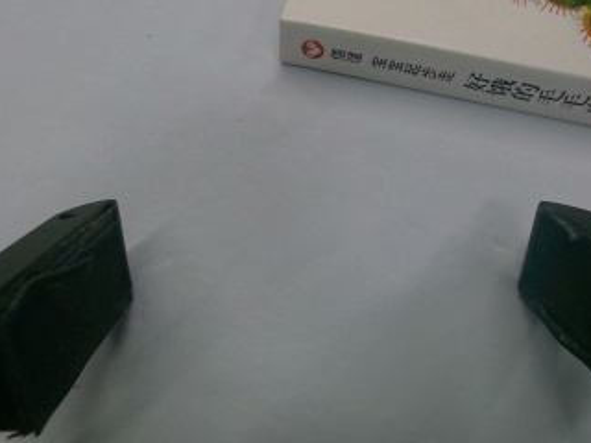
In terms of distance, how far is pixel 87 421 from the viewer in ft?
0.286

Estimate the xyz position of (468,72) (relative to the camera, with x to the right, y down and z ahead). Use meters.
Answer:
(0.049, -0.042, 0.112)

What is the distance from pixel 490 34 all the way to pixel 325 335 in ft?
0.305

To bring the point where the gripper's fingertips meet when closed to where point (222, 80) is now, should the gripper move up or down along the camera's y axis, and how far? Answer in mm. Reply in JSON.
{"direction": "up", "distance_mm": 45}

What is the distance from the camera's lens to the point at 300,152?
113mm

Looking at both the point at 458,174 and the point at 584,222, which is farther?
the point at 458,174

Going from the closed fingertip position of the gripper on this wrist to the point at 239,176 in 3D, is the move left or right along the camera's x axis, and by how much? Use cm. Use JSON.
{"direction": "left", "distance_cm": 2.6}

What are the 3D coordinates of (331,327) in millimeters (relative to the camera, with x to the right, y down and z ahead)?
(9, 25, 95)

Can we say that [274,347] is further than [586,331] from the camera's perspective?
Yes

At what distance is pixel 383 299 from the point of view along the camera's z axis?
98mm

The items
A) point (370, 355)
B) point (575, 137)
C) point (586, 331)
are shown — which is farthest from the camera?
point (575, 137)

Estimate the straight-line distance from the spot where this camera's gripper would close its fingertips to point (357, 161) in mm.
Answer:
20

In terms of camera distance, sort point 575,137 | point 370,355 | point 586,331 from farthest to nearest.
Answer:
1. point 575,137
2. point 370,355
3. point 586,331

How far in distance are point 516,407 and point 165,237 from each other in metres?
0.092

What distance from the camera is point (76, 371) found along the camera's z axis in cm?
6.7

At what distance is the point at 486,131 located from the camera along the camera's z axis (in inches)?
4.60

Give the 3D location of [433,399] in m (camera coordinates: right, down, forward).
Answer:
(0.031, 0.040, 0.089)

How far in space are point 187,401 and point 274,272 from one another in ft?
0.115

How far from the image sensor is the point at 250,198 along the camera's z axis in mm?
108

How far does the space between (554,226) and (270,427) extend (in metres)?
0.070

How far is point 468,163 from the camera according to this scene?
113 mm

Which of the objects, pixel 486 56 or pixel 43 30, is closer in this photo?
pixel 486 56

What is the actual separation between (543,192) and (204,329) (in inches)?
3.83

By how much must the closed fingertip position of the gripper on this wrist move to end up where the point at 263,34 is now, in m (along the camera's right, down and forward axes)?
(-0.021, -0.063, 0.019)

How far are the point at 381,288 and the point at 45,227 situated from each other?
0.073m

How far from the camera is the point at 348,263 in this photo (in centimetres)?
10.1

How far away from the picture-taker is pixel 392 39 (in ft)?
0.357
